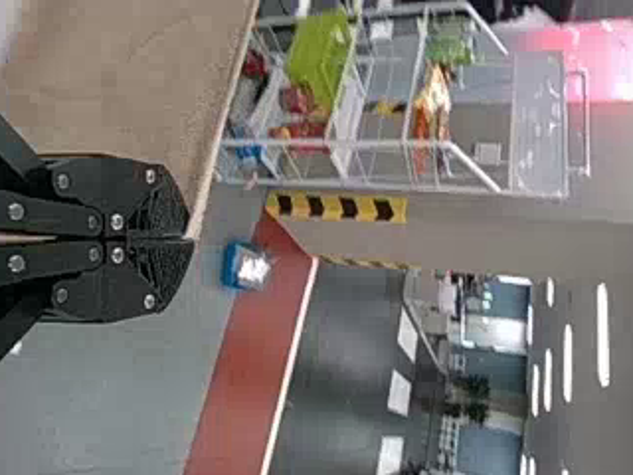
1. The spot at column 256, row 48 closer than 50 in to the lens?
No
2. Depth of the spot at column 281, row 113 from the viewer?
176.4 cm, roughly.
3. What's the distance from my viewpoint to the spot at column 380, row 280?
Roughly 506.8 cm.
